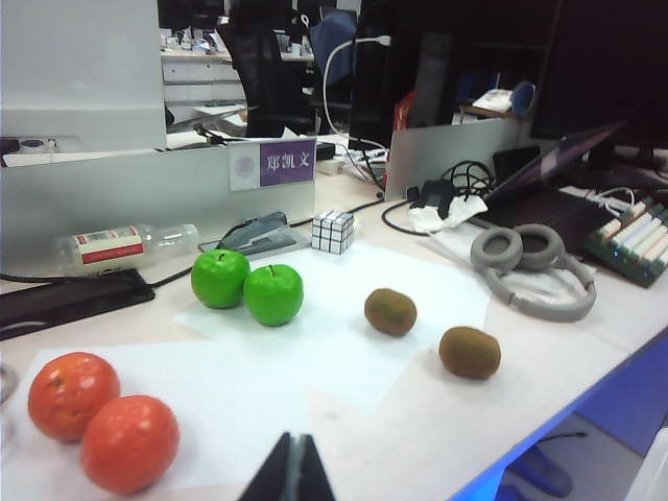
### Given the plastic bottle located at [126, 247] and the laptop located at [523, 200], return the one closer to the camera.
the plastic bottle

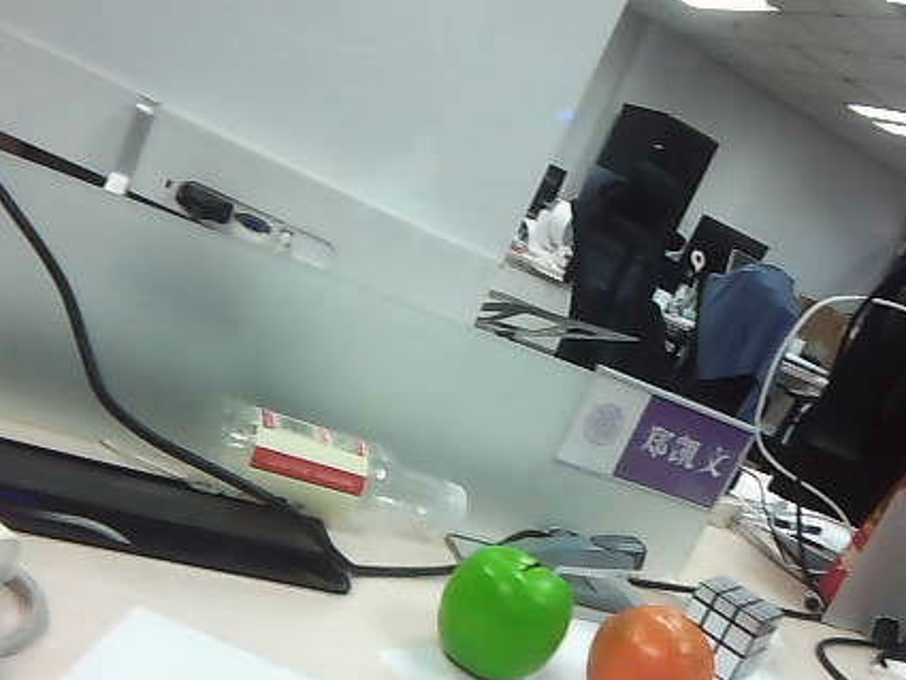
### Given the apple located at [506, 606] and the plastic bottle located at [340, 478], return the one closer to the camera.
the apple

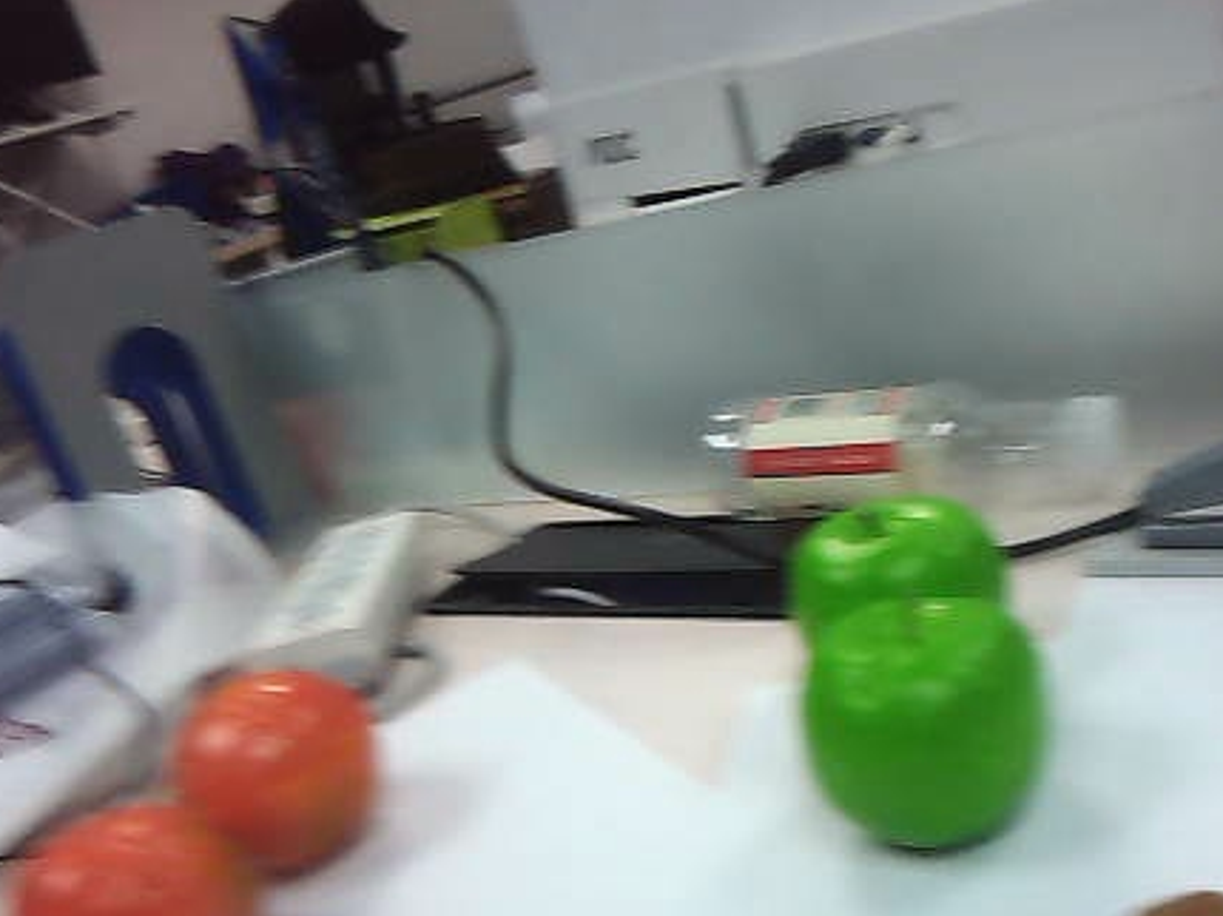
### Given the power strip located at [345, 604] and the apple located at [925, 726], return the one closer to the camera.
the apple

